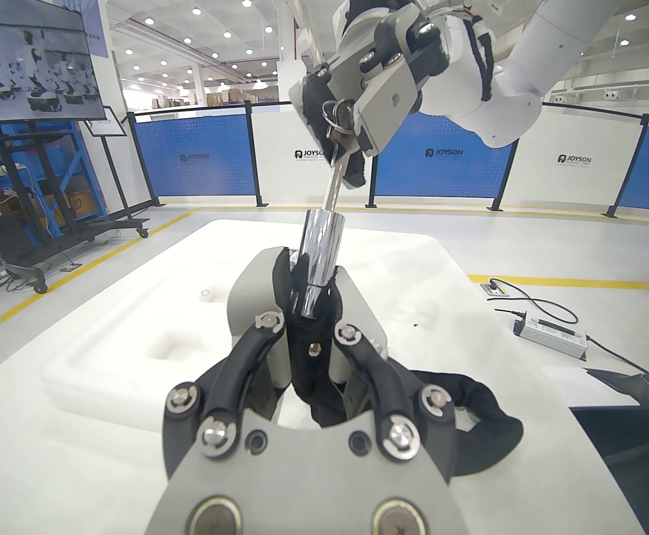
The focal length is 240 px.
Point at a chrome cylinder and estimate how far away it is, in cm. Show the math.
Location: (323, 225)
Opposite edges: (305, 317), (327, 210)
Size in the image = √((327 − 305)² + (317 − 210)²) = 109 px
Physical size ≈ 5.1 cm
Depth = focal length × physical size ÷ size in the image = 240 × 5.1 ÷ 109 = 11.2 cm
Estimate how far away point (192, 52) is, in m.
4.442
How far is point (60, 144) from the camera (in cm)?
203.6
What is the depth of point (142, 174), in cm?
321.3
